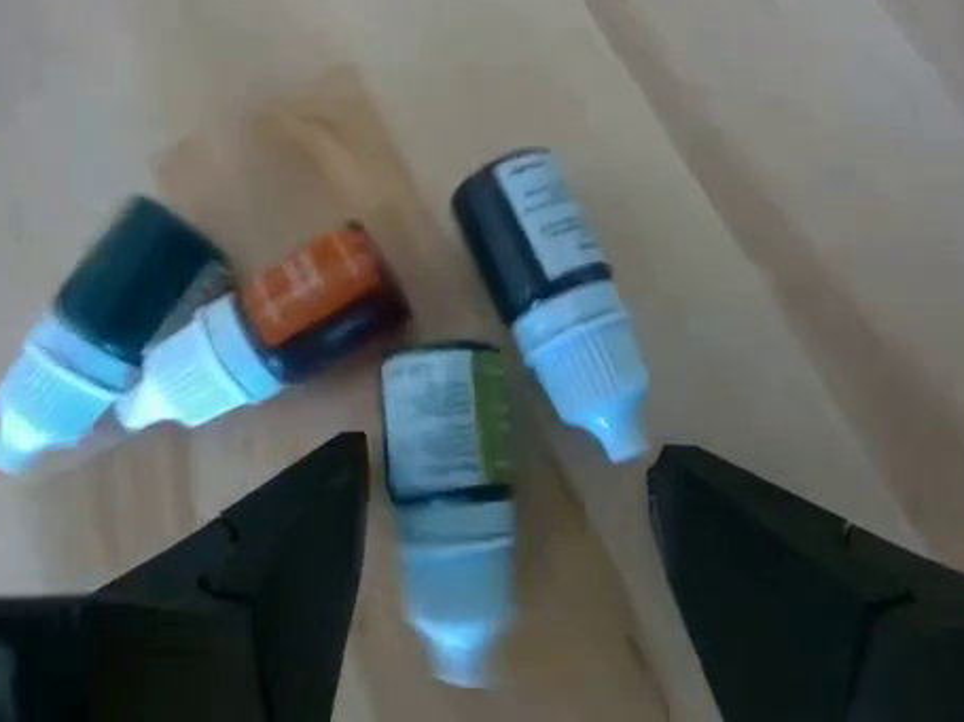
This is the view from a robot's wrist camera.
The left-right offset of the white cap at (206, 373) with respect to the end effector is 0.050 metres left.
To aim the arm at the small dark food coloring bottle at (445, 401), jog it 0.012 metres left and 0.011 metres up.
